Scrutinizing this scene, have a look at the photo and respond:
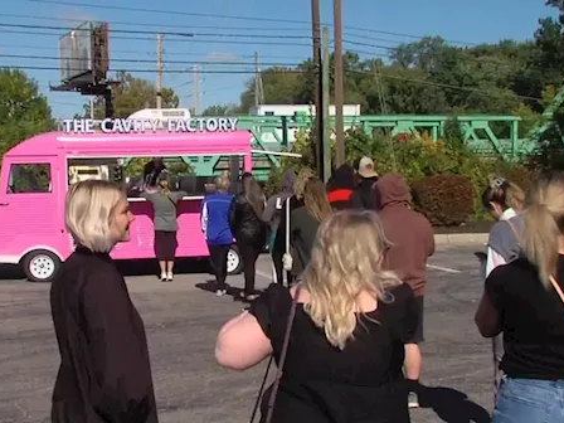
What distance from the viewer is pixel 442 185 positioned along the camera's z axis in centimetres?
2264

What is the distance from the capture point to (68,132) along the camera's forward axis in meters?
15.7

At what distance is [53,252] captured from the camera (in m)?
15.0

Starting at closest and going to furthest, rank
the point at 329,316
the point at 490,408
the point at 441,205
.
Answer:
the point at 329,316 < the point at 490,408 < the point at 441,205

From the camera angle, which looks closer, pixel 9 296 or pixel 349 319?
pixel 349 319

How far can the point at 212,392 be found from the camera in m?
7.40

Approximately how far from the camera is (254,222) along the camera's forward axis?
456 inches

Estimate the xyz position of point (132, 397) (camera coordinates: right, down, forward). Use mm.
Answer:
(-498, 620, 3112)

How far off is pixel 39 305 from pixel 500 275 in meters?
9.87

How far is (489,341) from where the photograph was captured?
9.03 metres

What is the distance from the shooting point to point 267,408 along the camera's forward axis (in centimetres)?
304

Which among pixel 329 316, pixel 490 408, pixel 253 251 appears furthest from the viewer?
pixel 253 251

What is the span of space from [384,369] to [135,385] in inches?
32.8

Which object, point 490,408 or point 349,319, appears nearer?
point 349,319

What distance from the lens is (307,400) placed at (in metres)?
2.95

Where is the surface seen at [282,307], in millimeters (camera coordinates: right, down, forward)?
(2, 307, 2963)

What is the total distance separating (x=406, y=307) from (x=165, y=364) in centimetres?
575

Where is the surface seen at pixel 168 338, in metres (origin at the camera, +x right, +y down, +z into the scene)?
(-1.20, 1.34, 9.83)

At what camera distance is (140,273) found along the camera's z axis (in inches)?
628

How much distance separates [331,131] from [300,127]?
118 inches

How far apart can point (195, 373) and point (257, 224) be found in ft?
12.3

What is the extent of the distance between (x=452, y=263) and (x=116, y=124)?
21.1ft

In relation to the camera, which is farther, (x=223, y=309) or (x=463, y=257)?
(x=463, y=257)
